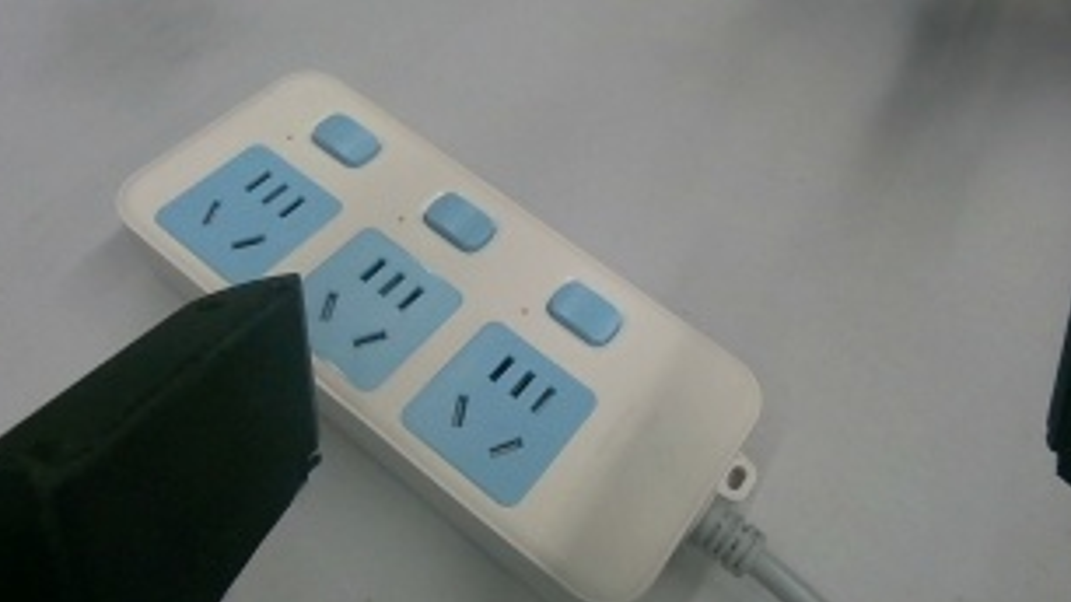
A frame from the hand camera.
the depth at the socket at (502, 407)?
Answer:
The range from the camera to the socket at (502, 407) is 17.9 cm.
Planning a pinch grasp on the socket at (502, 407): how wide is it?
Answer:
For the socket at (502, 407), the width is 3.3 cm.
Depth of the blue button at (589, 316) from the viewer?
Answer:
The distance between the camera and the blue button at (589, 316) comes out to 19.4 cm.
